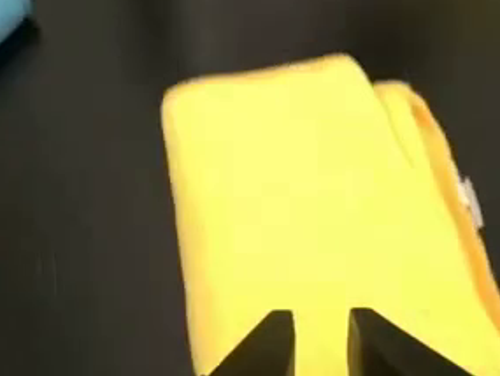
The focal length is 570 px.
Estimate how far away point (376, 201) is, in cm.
21.5
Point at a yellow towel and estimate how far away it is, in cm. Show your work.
Location: (325, 229)
Endpoints: (190, 338), (472, 226)
Apparent size = sqrt((472 - 190)^2 + (338 - 226)^2) = 303 px
True size ≈ 11.1 cm
Distance from the camera = focal length * true size / apparent size = 570 * 11.1 / 303 = 20.9 cm
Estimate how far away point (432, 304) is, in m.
0.193
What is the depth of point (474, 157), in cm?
23.4
